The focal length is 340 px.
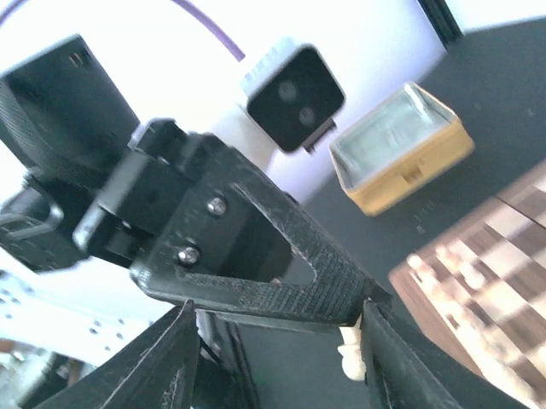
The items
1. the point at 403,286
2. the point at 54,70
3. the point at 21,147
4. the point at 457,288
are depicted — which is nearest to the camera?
the point at 54,70

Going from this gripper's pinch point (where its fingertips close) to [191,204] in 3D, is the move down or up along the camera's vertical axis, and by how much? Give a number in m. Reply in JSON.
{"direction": "up", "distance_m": 0.034}

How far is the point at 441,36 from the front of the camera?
0.72 metres

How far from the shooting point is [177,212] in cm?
13.2

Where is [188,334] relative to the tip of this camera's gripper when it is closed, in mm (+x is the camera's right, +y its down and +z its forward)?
(-24, 0, -10)

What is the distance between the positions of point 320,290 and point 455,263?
29.6 cm

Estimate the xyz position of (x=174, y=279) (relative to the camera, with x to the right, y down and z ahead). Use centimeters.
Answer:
(-3.4, 2.7, 12.1)

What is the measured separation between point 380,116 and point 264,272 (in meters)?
0.55

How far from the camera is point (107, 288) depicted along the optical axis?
725 mm

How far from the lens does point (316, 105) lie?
0.16 meters

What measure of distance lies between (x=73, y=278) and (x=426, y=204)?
0.69 m

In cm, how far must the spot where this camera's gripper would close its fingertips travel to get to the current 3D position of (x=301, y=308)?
0.8

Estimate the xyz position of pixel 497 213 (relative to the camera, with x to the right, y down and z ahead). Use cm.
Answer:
(23.3, 0.8, 33.7)

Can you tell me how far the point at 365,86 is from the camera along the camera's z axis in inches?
28.42

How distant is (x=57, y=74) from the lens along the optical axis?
164mm

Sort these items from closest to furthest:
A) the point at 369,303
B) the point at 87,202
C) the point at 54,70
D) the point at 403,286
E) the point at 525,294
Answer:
the point at 369,303
the point at 54,70
the point at 87,202
the point at 525,294
the point at 403,286

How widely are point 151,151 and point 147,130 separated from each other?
10 mm

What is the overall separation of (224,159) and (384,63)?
700 millimetres

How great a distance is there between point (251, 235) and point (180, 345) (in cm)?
6.5

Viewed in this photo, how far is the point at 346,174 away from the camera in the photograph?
0.61 m

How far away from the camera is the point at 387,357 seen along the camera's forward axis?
73 millimetres

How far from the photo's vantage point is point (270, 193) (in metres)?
0.12

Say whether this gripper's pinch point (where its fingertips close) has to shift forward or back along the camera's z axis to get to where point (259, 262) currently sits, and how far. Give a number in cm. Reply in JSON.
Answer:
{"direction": "forward", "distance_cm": 5.1}

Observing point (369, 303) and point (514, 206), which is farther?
point (514, 206)

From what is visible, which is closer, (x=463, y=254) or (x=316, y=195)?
(x=463, y=254)

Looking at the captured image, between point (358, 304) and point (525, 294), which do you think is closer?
point (358, 304)

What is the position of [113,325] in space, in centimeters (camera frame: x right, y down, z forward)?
(-19.6, 15.1, 41.5)
